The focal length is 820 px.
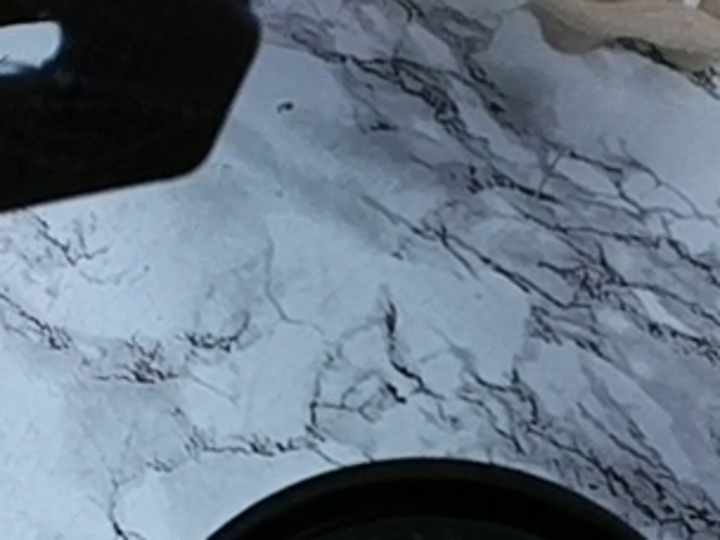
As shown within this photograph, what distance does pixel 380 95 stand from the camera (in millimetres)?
258

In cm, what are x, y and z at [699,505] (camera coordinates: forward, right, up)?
(20.5, 9.4, -6.4)

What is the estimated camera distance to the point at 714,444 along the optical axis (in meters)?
0.21

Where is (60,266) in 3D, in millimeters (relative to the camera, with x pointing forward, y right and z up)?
(242, -93, 2)

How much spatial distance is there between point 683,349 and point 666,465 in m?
0.04

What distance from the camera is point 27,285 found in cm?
24.0

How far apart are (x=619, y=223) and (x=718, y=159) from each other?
1.73 inches

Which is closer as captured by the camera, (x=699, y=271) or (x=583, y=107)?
(x=699, y=271)

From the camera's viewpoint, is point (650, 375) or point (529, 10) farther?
point (529, 10)

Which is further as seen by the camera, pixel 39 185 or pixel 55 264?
pixel 55 264

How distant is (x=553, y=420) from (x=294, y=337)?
7.5 centimetres

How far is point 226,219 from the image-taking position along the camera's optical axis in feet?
0.80

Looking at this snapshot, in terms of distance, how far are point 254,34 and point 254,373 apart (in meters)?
0.17

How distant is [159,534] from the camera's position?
210 millimetres

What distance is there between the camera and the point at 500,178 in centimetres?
24.5

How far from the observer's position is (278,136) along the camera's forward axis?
254mm

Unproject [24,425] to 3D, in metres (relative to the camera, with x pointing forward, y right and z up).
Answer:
(0.223, -0.099, -0.043)

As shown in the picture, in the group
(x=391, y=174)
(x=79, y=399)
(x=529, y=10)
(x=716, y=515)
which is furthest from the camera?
(x=529, y=10)

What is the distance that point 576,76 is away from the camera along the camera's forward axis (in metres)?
0.26

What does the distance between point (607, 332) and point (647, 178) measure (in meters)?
0.05

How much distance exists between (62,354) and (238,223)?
0.07m

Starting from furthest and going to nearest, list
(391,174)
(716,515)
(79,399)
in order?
(391,174), (79,399), (716,515)

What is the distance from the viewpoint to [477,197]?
243 millimetres
